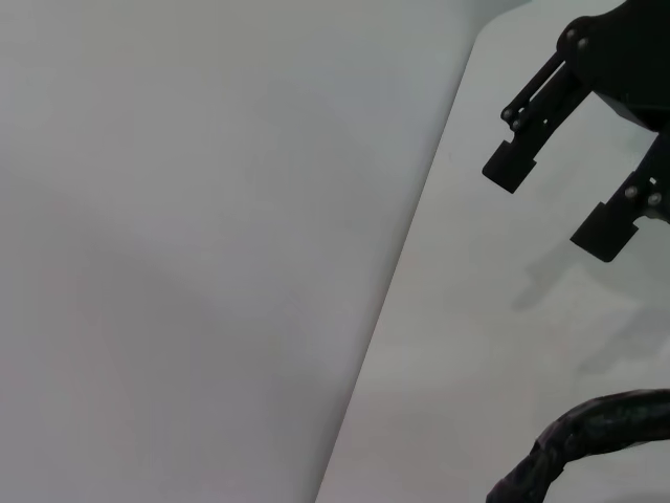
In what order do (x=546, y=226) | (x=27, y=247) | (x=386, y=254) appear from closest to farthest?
(x=27, y=247) → (x=546, y=226) → (x=386, y=254)

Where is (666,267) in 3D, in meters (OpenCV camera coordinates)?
(0.190, 0.008, 0.361)

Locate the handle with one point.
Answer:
(586, 441)

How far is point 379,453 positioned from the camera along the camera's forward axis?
0.419m

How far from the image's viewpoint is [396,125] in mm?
550

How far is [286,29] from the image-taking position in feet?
1.495

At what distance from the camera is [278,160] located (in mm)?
444

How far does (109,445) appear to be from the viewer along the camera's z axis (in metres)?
0.339

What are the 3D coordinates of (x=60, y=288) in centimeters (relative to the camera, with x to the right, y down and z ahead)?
(-13.5, 1.7, 32.5)

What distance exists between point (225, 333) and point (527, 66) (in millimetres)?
360

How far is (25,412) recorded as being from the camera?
0.309 metres

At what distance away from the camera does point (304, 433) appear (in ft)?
1.459

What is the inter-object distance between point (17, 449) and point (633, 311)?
327 millimetres

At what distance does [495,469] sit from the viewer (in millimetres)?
358

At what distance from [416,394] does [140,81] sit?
0.261m

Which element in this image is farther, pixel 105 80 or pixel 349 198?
pixel 349 198

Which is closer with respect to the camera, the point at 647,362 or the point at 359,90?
the point at 647,362

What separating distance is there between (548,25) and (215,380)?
1.418 ft
